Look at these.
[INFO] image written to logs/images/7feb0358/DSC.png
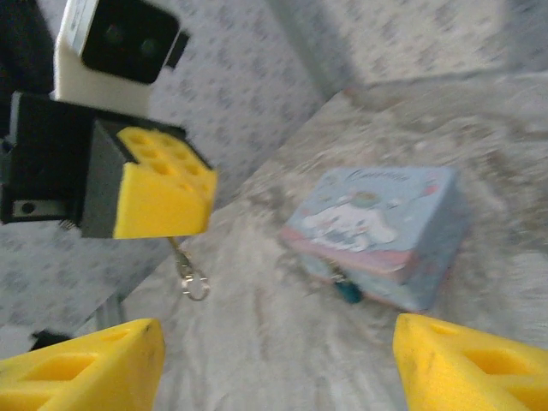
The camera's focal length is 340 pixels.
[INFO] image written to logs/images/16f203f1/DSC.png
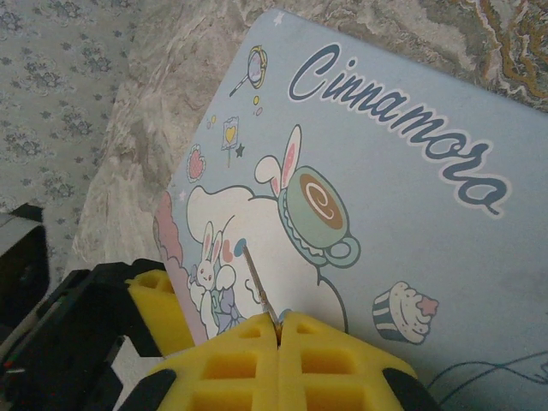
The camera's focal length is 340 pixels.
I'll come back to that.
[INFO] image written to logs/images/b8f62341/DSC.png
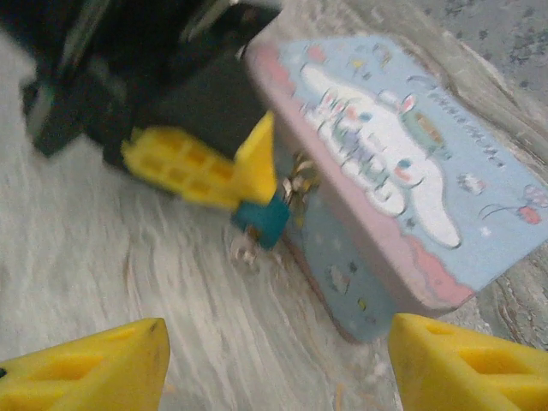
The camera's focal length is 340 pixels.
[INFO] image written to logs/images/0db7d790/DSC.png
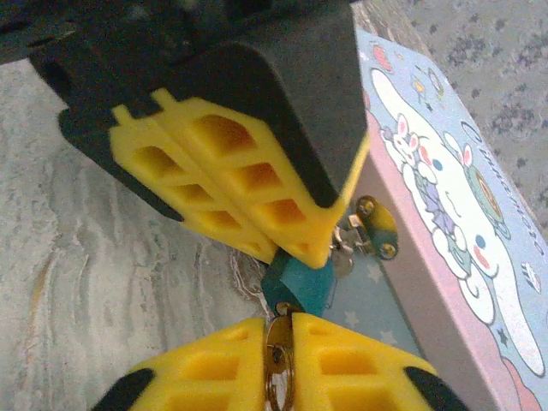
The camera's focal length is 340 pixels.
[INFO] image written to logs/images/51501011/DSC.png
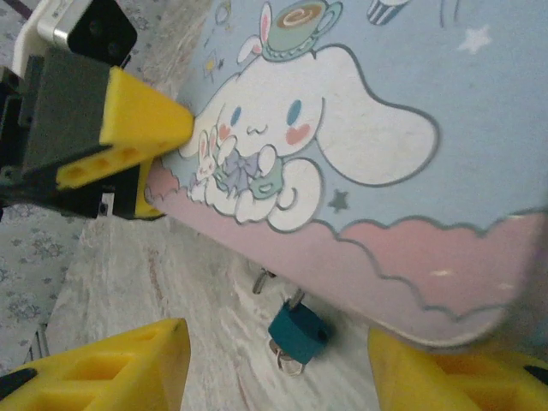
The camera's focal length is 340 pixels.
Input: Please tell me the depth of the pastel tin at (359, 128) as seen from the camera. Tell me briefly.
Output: That's 7.7 cm.
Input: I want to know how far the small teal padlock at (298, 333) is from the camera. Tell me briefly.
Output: Depth: 14.1 cm.
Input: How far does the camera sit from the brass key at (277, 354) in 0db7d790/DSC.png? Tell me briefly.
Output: Roughly 8.0 cm from the viewpoint.
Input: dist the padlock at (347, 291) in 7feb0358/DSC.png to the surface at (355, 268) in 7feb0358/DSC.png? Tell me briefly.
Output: roughly 5.9 cm
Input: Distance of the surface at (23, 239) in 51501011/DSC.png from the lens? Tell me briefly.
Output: Roughly 57.6 cm.
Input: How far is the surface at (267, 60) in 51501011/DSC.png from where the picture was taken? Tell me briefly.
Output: 12.0 cm.
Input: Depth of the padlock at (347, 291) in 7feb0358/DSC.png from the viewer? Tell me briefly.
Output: About 36.2 cm.
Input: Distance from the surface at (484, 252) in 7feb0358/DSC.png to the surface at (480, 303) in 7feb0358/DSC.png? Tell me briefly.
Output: That's roughly 5.6 cm.
